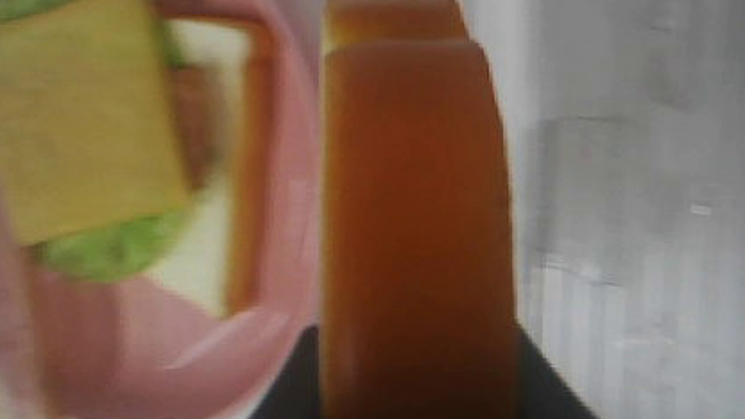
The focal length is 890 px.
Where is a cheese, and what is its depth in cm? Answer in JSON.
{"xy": [63, 86], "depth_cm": 32.3}
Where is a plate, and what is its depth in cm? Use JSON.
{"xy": [144, 364], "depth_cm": 36.0}
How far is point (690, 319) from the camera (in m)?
0.283
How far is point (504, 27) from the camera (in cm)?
29.6
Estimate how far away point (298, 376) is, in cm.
10.0
